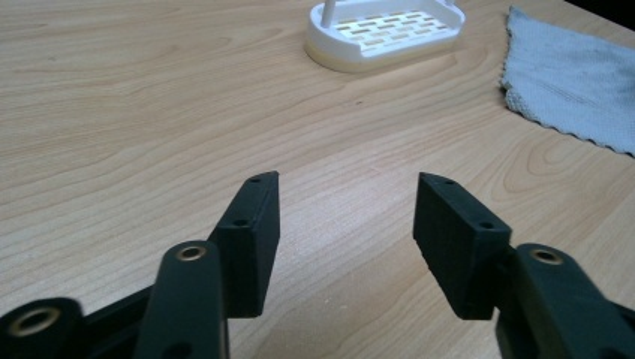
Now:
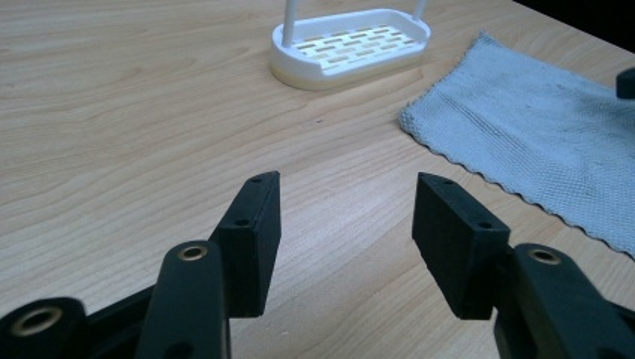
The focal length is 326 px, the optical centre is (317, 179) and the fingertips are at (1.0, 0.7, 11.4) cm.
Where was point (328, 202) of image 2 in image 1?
[375, 181]
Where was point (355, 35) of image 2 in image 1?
[389, 19]
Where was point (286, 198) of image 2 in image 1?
[333, 176]
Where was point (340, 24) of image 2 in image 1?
[374, 7]
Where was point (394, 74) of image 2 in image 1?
[428, 59]
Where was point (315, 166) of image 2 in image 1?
[359, 146]
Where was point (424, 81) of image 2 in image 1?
[459, 66]
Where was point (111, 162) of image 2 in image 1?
[157, 136]
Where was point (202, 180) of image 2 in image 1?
[249, 156]
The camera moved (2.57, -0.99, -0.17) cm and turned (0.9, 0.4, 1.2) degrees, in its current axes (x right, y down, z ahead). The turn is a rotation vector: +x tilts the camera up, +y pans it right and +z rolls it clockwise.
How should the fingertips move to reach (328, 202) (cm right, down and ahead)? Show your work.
Same point in image 1: (375, 181)
Lens distortion: small
With the camera's turn undone = (375, 181) rotated by (-0.9, -0.4, -1.2) degrees = (373, 185)
Shift in x = 373 - 328 = 45 px
Pixels from centre = 373 - 317 = 56 px
Depth = (focal length * move right - pixels from centre * move ahead) / shift = (326 * 2.57 - 56 * (-0.17)) / 45 = (837.82 - (-9.52)) / 45 = 847.34 / 45 = 18.8 cm
Right of the camera = (x - centre x) * depth / focal length = (328 - 317) * 18.8 / 326 = 0.6 cm
Down from the camera = (y - centre y) * depth / focal length = (202 - 179) * 18.8 / 326 = 1.3 cm
Offset = (right, down, depth) - fingertips = (0.6, 1.3, 18.8) - (1.0, 0.7, 11.4) = (-0.4, 0.6, 7.4) cm
Would closing now pinch that exact spot? no
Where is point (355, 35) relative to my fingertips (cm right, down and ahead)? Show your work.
Same point in image 1: (389, 19)
Lens distortion: small
With the camera's turn undone = (389, 19) rotated by (-0.9, -0.4, -1.2) degrees = (383, 24)
Shift in x = 383 - 355 = 28 px
Pixels from centre = 383 - 317 = 66 px
Depth = (focal length * move right - pixels from centre * move ahead) / shift = (326 * 2.57 - 66 * (-0.17)) / 28 = (837.82 - (-11.22)) / 28 = 849.04 / 28 = 30.3 cm
Right of the camera ~ 3.5 cm
Down from the camera ~ -13.6 cm
Offset = (right, down, depth) - fingertips = (3.5, -13.6, 30.3) - (1.0, 0.7, 11.4) = (2.5, -14.3, 18.9) cm
Would closing now pinch that exact spot? no
